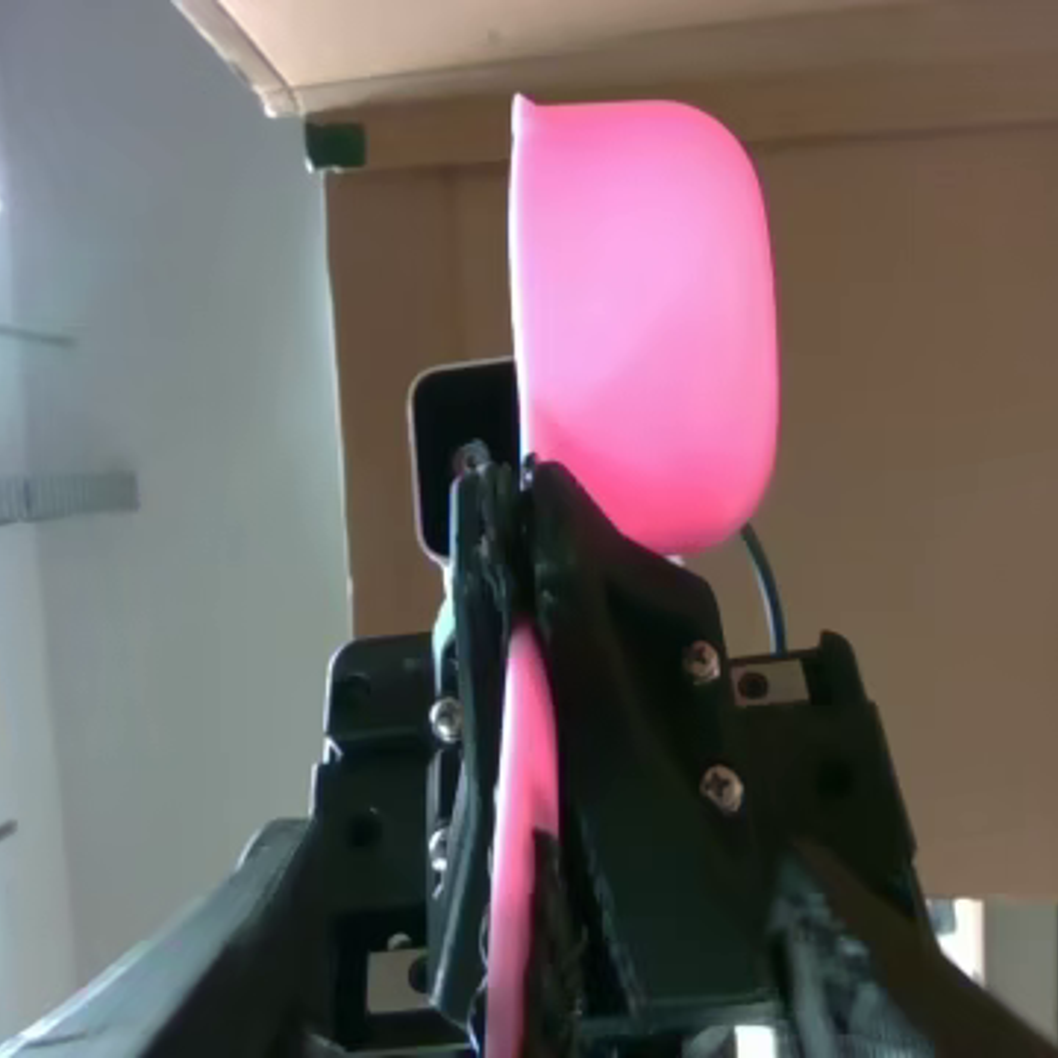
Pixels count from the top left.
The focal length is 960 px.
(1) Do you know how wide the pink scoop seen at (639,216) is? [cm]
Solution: 3.5cm
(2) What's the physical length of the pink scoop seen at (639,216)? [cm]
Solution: 6.3cm
